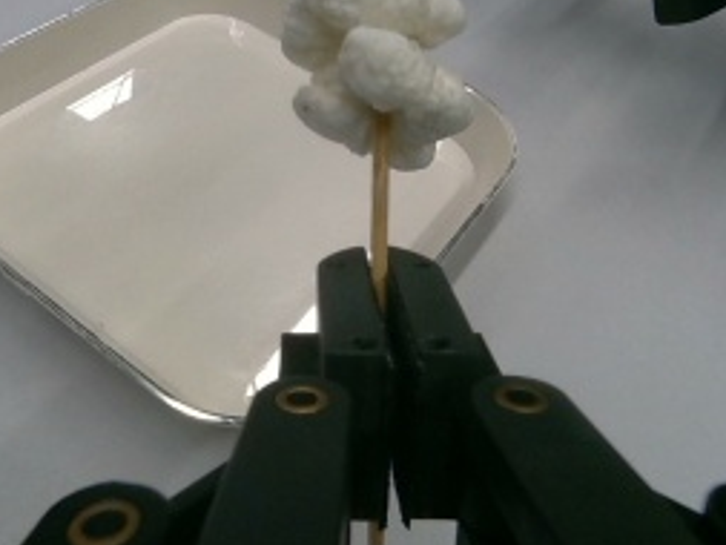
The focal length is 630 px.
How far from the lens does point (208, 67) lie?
225 millimetres

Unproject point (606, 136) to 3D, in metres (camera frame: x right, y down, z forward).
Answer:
(0.094, -0.053, 0.251)

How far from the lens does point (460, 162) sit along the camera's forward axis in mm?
220

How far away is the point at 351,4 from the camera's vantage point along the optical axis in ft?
0.300

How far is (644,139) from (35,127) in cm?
22.4

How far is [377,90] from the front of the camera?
9.1 cm

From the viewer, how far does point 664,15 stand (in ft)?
0.654

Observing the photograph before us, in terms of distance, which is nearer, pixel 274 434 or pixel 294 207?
pixel 274 434

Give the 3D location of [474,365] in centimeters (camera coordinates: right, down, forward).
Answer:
(1.3, 1.1, 7.7)

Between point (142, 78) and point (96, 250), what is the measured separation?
0.078 meters

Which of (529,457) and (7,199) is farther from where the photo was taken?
(7,199)

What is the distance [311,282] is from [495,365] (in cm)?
10.4

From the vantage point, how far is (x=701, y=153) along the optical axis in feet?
0.839

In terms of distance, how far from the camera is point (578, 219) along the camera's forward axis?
0.219 m

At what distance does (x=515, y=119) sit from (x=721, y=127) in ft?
0.302

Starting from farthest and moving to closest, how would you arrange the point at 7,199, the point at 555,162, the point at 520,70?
the point at 520,70 > the point at 555,162 > the point at 7,199

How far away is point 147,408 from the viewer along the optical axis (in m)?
0.148

